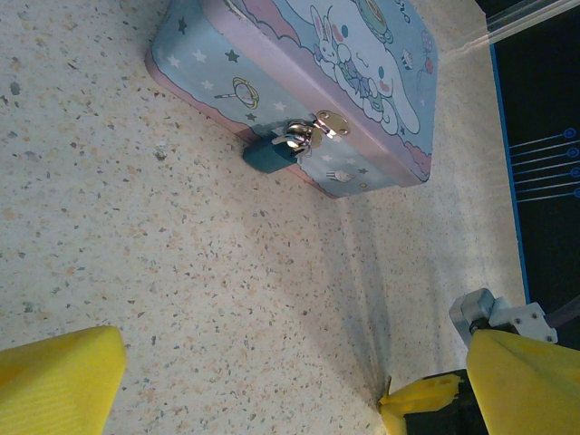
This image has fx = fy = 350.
Relative to the camera, the padlock at column 269, row 154 sits at a depth of 0.210m.
Of the point at column 150, row 157 and the point at column 441, row 365, the one nearer the lens is the point at column 150, row 157.
The actual distance between the padlock at column 269, row 154 and the pale blue cartoon tin box at column 362, row 82 is close to 0.066m.
The pale blue cartoon tin box at column 362, row 82 lies at roughly 0.191m from the camera.
Seen from the camera, of the point at column 257, row 106 and the point at column 499, row 104 the further one is the point at column 499, row 104.
The distance separating the point at column 499, row 104 and the point at column 257, row 106 is roughly 0.685m.
The point at column 458, row 391 has a depth from the camera of 0.252m.
